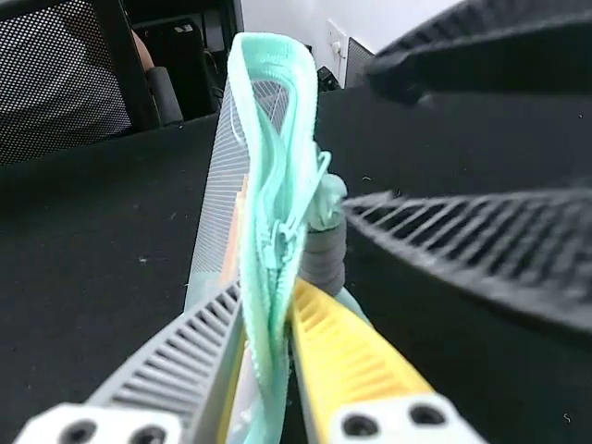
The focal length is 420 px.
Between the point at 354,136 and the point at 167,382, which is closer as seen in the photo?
the point at 167,382

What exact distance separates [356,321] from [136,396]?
54mm

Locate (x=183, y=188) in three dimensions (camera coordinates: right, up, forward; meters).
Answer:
(-0.120, 0.034, 0.447)

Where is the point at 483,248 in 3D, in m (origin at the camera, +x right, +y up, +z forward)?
(0.035, -0.005, 0.079)

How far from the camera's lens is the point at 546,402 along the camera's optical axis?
0.824ft

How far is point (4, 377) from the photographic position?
1.063 ft

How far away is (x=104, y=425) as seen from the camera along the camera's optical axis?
2.85 inches

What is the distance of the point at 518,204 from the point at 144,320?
0.319 m

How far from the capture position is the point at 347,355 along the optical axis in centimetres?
9.5

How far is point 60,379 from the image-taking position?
315mm

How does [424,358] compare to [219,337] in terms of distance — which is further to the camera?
[424,358]

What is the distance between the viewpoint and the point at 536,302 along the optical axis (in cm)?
6.8

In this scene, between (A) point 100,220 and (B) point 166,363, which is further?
(A) point 100,220

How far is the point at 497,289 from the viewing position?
0.074m

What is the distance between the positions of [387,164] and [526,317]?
1.190 feet

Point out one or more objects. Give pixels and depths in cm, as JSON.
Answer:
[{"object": "zipper slider", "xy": [282, 242], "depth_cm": 11.7}, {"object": "pouch", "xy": [269, 157], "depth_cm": 12.3}]

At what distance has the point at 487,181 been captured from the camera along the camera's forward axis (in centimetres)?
38.1

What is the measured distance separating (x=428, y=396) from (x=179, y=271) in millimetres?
317
